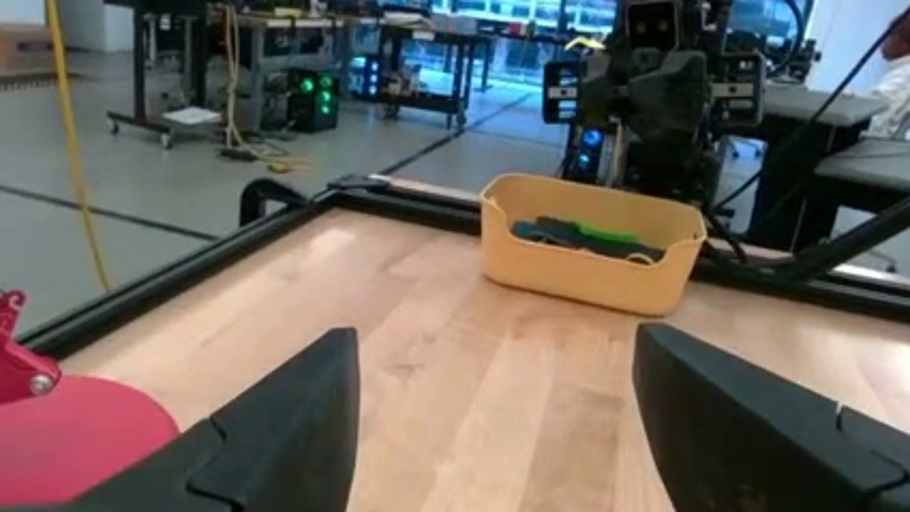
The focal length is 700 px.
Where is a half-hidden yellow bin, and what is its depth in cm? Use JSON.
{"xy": [617, 283], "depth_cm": 60.6}
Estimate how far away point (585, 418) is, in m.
0.447
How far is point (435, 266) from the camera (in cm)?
67.5
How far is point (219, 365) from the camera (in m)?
0.457
